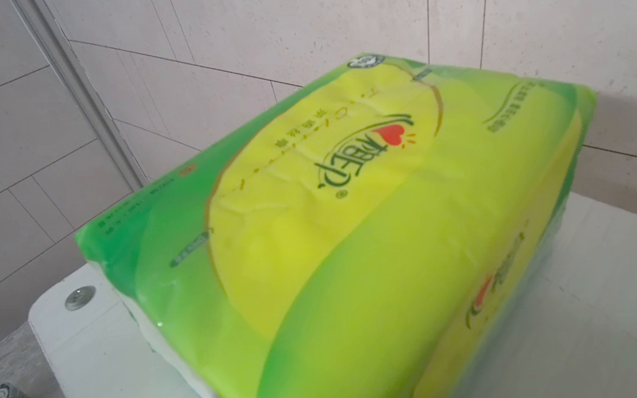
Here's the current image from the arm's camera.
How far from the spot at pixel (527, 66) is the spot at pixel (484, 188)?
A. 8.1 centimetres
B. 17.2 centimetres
B
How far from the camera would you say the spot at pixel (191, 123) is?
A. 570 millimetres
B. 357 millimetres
A
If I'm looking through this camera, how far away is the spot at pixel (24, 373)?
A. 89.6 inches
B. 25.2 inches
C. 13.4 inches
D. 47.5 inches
B
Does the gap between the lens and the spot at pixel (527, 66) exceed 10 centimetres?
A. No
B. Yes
B
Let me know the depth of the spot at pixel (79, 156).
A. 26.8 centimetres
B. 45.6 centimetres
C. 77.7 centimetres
C
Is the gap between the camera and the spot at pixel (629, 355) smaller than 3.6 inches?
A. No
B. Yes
A
